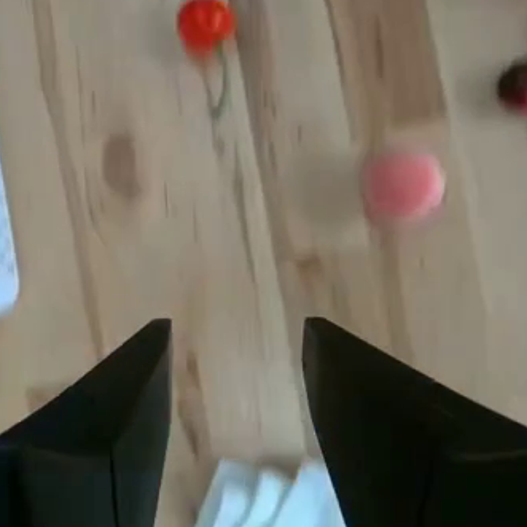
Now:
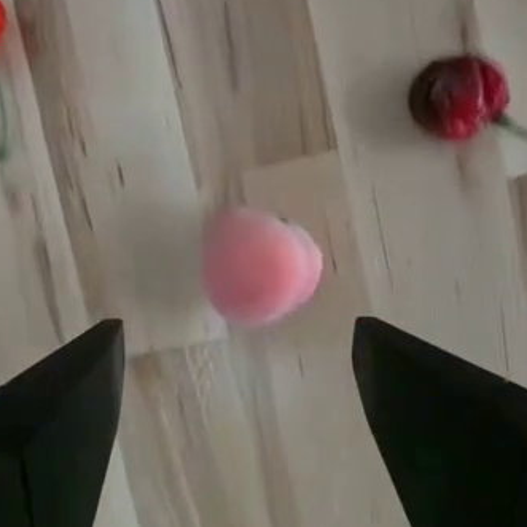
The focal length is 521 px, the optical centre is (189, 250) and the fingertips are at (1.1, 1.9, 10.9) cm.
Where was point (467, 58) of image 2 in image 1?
out of view
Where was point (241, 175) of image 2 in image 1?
[383, 134]
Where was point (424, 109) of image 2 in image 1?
[511, 92]
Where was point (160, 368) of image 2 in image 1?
[318, 264]
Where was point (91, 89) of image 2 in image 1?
[281, 73]
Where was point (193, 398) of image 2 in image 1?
[342, 285]
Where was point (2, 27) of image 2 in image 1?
[229, 29]
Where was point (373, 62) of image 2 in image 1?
[474, 62]
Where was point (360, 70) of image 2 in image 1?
[465, 67]
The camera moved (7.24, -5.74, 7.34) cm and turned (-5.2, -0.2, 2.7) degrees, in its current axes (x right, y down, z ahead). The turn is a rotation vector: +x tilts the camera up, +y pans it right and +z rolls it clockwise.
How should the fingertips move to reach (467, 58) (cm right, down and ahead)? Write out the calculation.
In image 1: out of view, so can't triangulate
Depth: about 13.4 cm
Right of the camera: about 7.3 cm
Down from the camera: about -5.0 cm
From the fingertips = (right, down, depth) - fingertips = (7.3, -5.0, 13.4) - (1.1, 1.9, 10.9) = (6.2, -6.9, 2.5) cm
Between the fingers? no
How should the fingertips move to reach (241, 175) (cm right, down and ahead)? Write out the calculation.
In image 1: (383, 134)
Lens distortion: small
Without the rotation = (383, 134) rotated by (5.2, 0.2, -2.7) degrees = (383, 74)
Shift in x = 383 - 241 = 142 px
Pixels from centre = 383 - 189 = 194 px
Depth = (focal length * move right - pixels from centre * move ahead) / shift = (521 * 7.24 - 194 * 7.34) / 142 = (3772.04 - 1423.96) / 142 = 2348.08 / 142 = 16.5 cm
Right of the camera = (x - centre x) * depth / focal length = (241 - 189) * 16.5 / 521 = 1.6 cm
Down from the camera = (y - centre y) * depth / focal length = (175 - 250) * 16.5 / 521 = -2.4 cm
From the fingertips = (right, down, depth) - fingertips = (1.6, -2.4, 16.5) - (1.1, 1.9, 10.9) = (0.5, -4.3, 5.6) cm
Between the fingers? no
